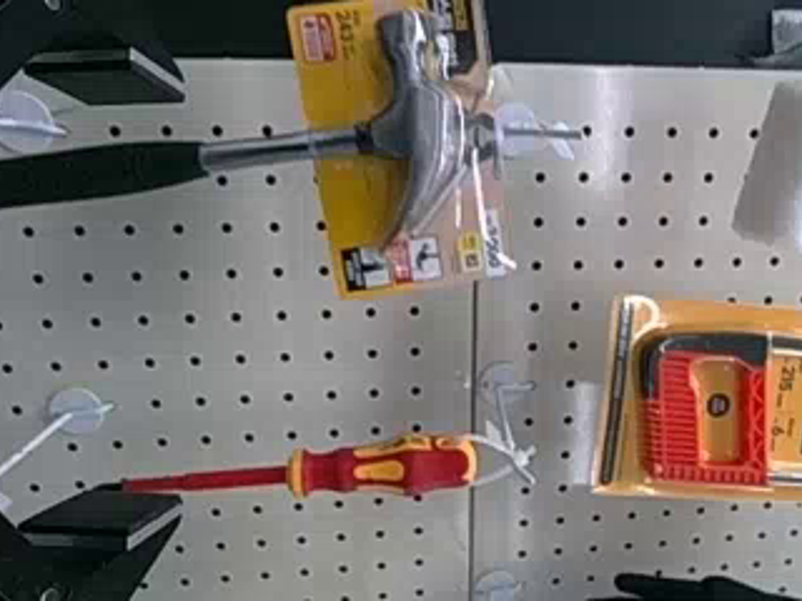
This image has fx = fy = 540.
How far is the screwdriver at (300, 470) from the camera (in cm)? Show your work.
Physical span ≈ 2.5 cm
Edge pixels: (300, 449), (301, 496)
Apparent span = √((301 - 300)² + (496 - 449)²) = 47 px
Depth = focal length × physical span / apparent span = 540 × 2.5 / 47 = 28.7 cm
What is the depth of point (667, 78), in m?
0.347
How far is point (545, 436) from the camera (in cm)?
40.4
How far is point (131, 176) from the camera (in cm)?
24.4
